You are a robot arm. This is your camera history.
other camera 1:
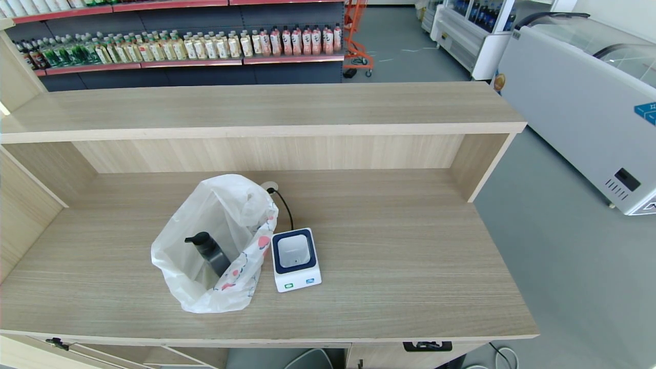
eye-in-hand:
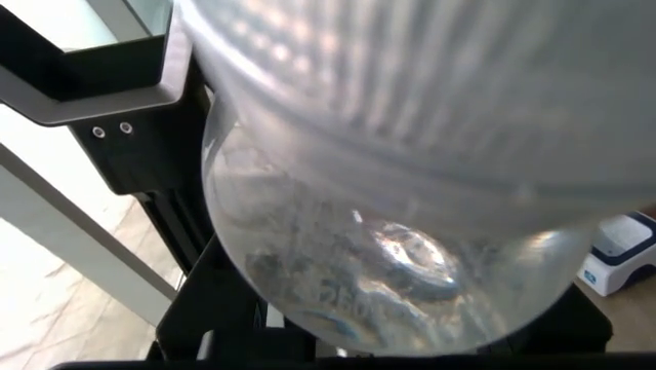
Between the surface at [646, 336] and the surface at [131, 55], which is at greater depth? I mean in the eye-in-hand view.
the surface at [646, 336]
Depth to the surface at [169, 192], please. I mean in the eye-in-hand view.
0.240 m
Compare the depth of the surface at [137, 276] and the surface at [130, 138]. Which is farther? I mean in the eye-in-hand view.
the surface at [137, 276]
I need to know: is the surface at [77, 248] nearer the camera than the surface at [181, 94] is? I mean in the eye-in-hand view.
no
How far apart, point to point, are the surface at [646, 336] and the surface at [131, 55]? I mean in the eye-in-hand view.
0.636 m
